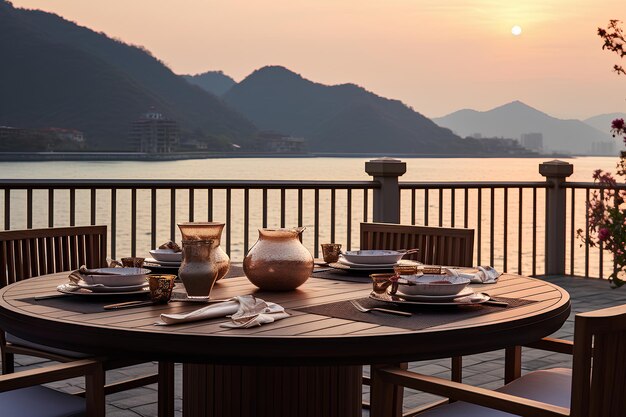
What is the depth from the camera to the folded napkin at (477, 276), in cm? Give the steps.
Edges: (459, 274), (500, 274)
Real size across the line of sight ≈ 14.0 cm
Apparent size = 500 - 459 = 41 px
Focal length ≈ 840 px
Depth = focal length * real size / apparent size = 840 * 14.0 / 41 = 286.8 cm
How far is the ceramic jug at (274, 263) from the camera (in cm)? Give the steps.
Edges: (243, 259), (313, 259)
Real size across the line of sight ≈ 21.1 cm
Apparent size = 313 - 243 = 70 px
Depth = focal length * real size / apparent size = 840 * 21.1 / 70 = 253.2 cm
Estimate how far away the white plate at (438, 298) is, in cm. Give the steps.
Edges: (396, 297), (474, 292)
Real size across the line of sight ≈ 21.1 cm
Apparent size = sqrt((474 - 396)^2 + (297 - 292)^2) = 78 px
Depth = focal length * real size / apparent size = 840 * 21.1 / 78 = 227.2 cm
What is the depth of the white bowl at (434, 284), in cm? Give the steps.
Edges: (397, 284), (468, 284)
Real size across the line of sight ≈ 19.3 cm
Apparent size = 468 - 397 = 71 px
Depth = focal length * real size / apparent size = 840 * 19.3 / 71 = 228.3 cm
